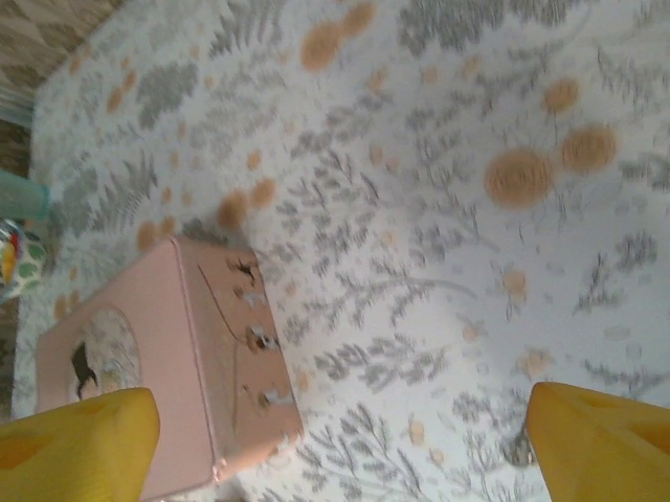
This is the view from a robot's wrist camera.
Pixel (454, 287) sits 0.270 m from the camera.
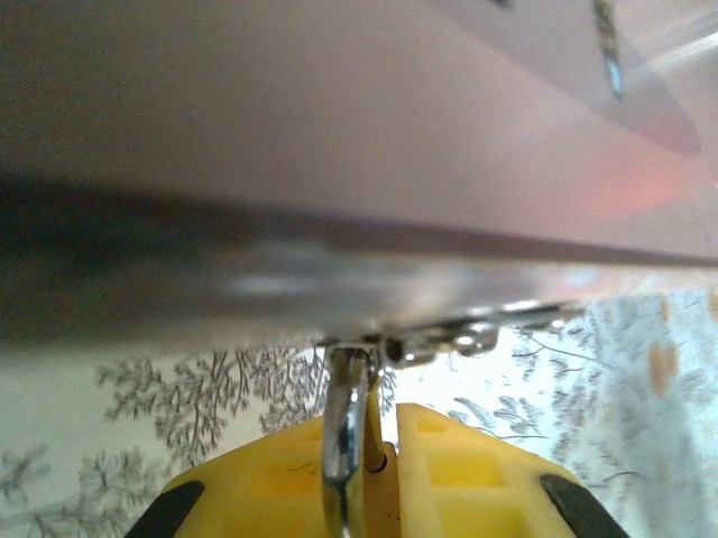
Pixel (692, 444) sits 0.341 m from the camera.
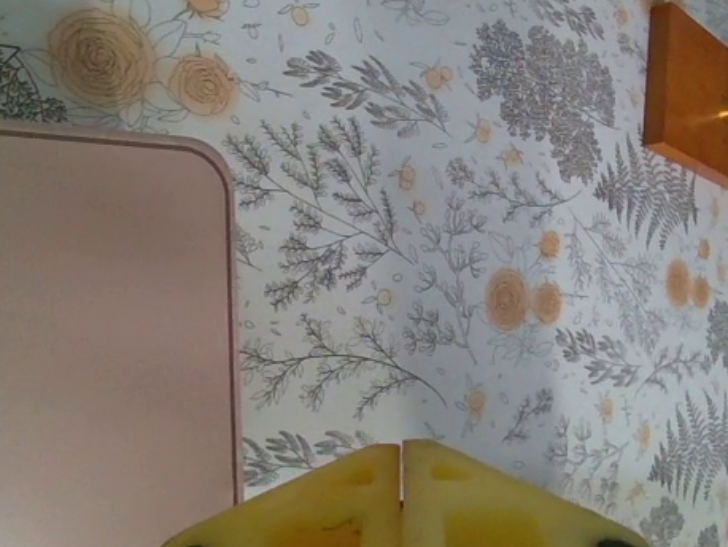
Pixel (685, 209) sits 0.523 m from the camera.
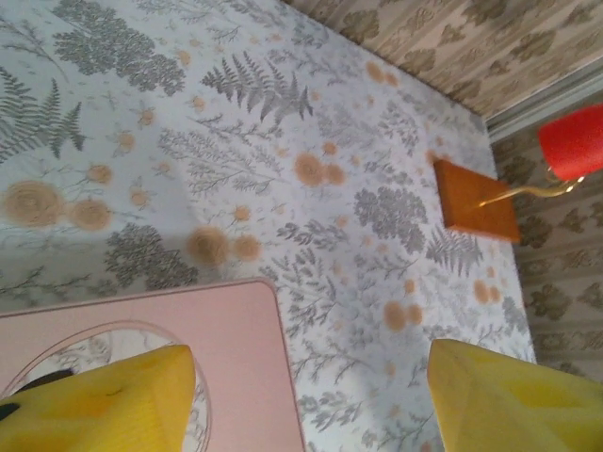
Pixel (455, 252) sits 0.599 m from the camera.
